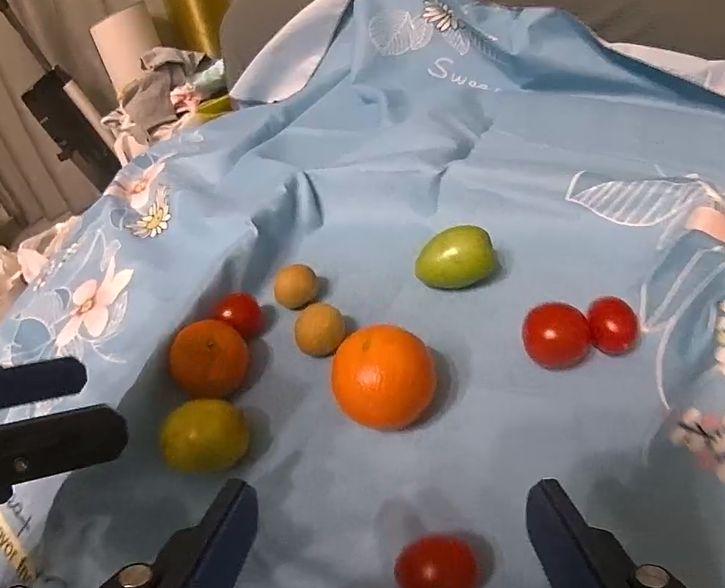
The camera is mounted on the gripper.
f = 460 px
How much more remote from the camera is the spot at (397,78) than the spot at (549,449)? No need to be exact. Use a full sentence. In this image, the spot at (397,78) is behind the spot at (549,449) by roughly 13 in.
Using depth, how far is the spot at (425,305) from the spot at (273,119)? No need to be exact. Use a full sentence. The Euclidean distance from the spot at (425,305) to the spot at (273,119) measures 13 in.
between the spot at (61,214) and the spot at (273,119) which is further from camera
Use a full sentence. Of the spot at (61,214) and the spot at (273,119), the one sitting further away is the spot at (61,214).
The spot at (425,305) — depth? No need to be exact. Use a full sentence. The estimated depth of the spot at (425,305) from the camera is 10 in.
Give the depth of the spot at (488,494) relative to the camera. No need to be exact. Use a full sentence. The z-distance from the camera to the spot at (488,494) is 6 in.
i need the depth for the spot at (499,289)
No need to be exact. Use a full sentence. The scene depth at the spot at (499,289) is 9 in.
